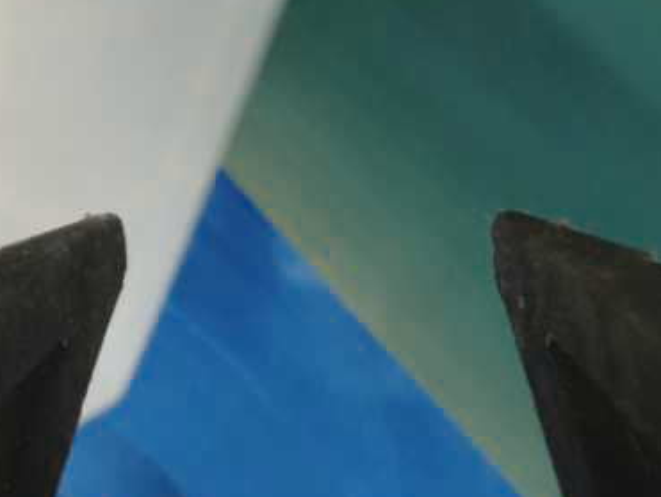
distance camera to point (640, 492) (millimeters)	121
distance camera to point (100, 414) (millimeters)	361
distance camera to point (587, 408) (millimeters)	129
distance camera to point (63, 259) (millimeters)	130
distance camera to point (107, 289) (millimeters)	148
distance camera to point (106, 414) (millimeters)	363
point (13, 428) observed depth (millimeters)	127
